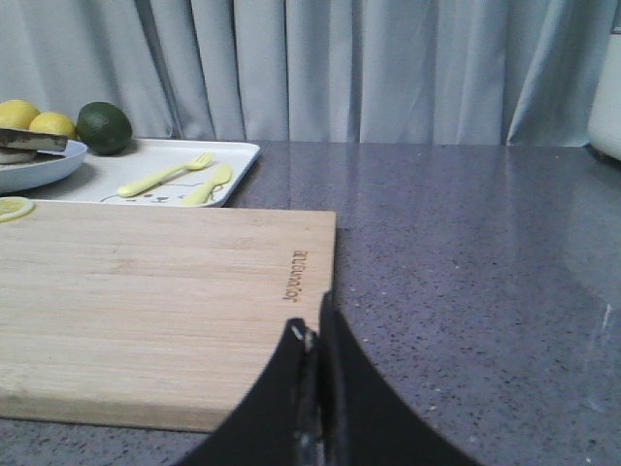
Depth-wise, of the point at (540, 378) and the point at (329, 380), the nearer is the point at (329, 380).
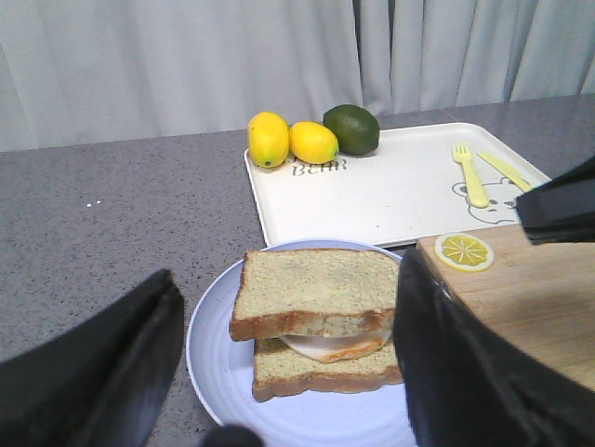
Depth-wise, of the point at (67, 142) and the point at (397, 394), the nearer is the point at (397, 394).
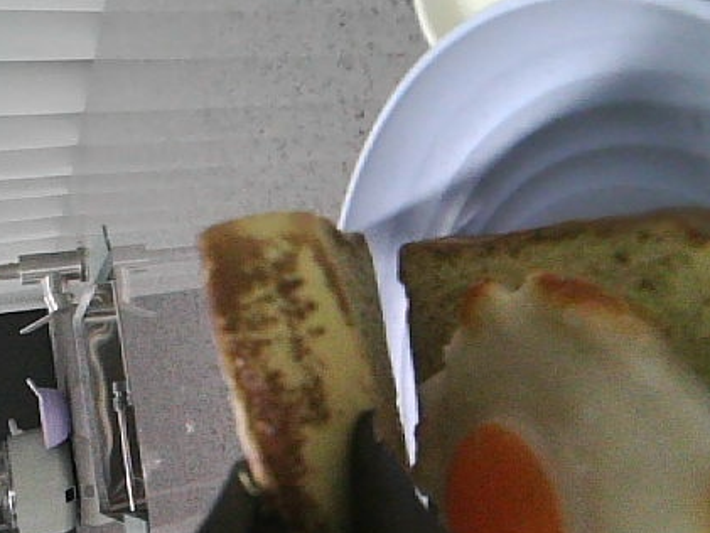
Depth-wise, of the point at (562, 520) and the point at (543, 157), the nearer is the point at (562, 520).
